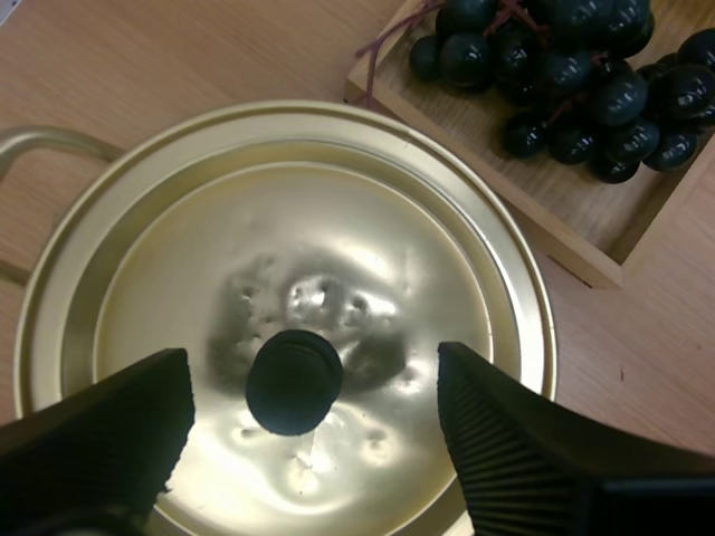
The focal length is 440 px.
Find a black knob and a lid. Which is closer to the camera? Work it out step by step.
Black knob: at (293, 381), depth ≈ 11.7 cm
Lid: at (370, 235), depth ≈ 14.2 cm
Depths: 11.7 < 14.2
Closer: black knob
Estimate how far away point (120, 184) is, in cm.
12.9
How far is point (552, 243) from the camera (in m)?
0.21
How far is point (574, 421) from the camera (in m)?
0.07
